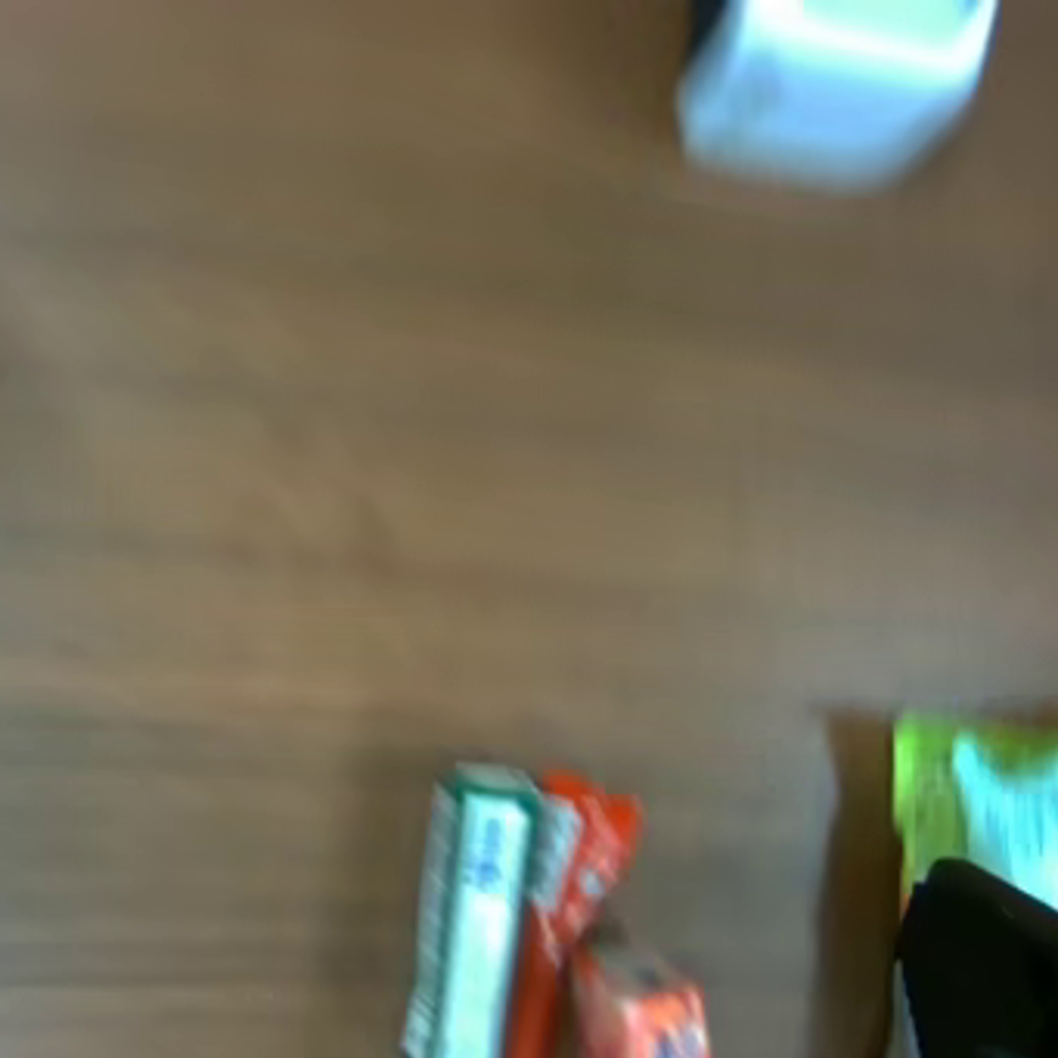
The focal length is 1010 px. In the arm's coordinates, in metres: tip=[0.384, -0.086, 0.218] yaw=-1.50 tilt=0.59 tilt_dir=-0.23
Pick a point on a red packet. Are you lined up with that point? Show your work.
Red packet: at (643, 1037)
Spot straight below the gripper: (259, 739)
Gap right in the picture ≈ 0.108 m
Gap up in the picture ≈ -0.082 m
Picture right, in the arm's axes = (cos(yaw), sin(yaw)) = (cos(-1.50), sin(-1.50)) = (0.071, -0.997)
Picture up, in the arm's axes = (-sin(yaw), cos(yaw)) = (0.997, 0.071)
Move = gap right * picture right + gap up * picture up = 0.108 * (0.071, -0.997) + (-0.082) * (0.997, 0.071) = (-0.074, -0.113) m
Target = tip + move = (0.384, -0.086) + (-0.074, -0.113) = (0.310, -0.199) m
Distance to move = sqrt((-0.074)^2 + (-0.113)^2) = 0.135 m
Lined up (within 0.02 m)? 0.135 >= 0.02, so no
